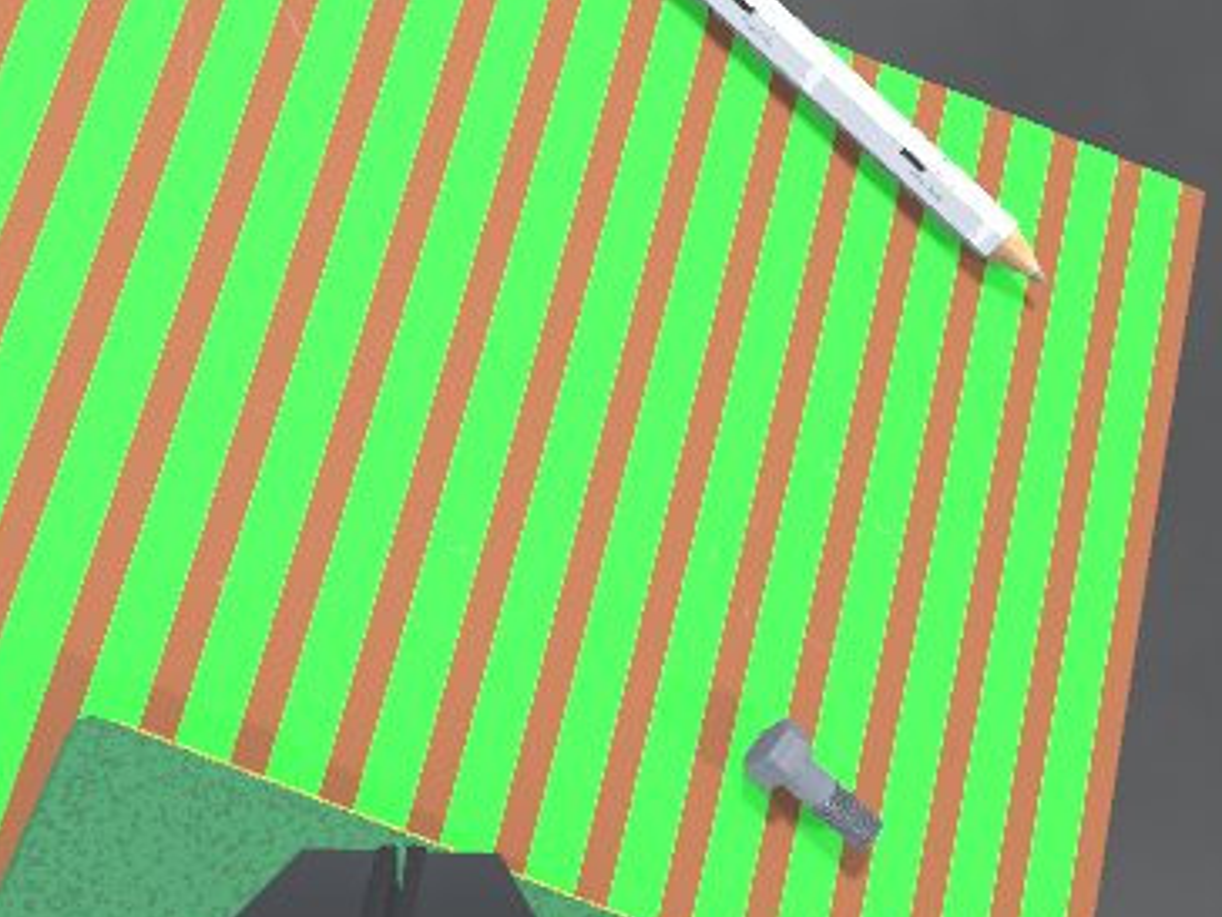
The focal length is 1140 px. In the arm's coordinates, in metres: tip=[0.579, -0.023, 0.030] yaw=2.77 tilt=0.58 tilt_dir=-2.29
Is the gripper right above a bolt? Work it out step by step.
Bolt: at (810, 784)
Spot straight below the gripper: (348, 840)
Error right in the picture ≈ 0.092 m
Error up in the picture ≈ 0.009 m
Picture right, in the arm's axes = (cos(yaw), sin(yaw)) = (cos(2.77), sin(2.77)) = (-0.932, 0.363)
Picture up, in the arm's axes = (-sin(yaw), cos(yaw)) = (-0.363, -0.932)
Move = error right * picture right + error up * picture up = 0.092 * (-0.932, 0.363) + 0.009 * (-0.363, -0.932) = (-0.089, 0.025) m
Goal = tip + move = (0.579, -0.023) + (-0.089, 0.025) = (0.490, 0.002) m
Length of the move = sqrt((-0.089)^2 + 0.025^2) = 0.092 m
Lined up (within 0.02 m)? 0.092 >= 0.02, so no
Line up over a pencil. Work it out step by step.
Pencil: at (834, 89)
Spot straight below the gripper: (348, 840)
Error right in the picture ≈ 0.101 m
Error up in the picture ≈ 0.156 m
Picture right, in the arm's axes = (cos(yaw), sin(yaw)) = (cos(2.77), sin(2.77)) = (-0.932, 0.363)
Picture up, in the arm's axes = (-sin(yaw), cos(yaw)) = (-0.363, -0.932)
Move = error right * picture right + error up * picture up = 0.101 * (-0.932, 0.363) + 0.156 * (-0.363, -0.932) = (-0.151, -0.109) m
Goal = tip + move = (0.579, -0.023) + (-0.151, -0.109) = (0.428, -0.132) m
Length of the move = sqrt((-0.151)^2 + (-0.109)^2) = 0.186 m
Lined up before the move (within 0.02 m)? 0.186 >= 0.02, so no
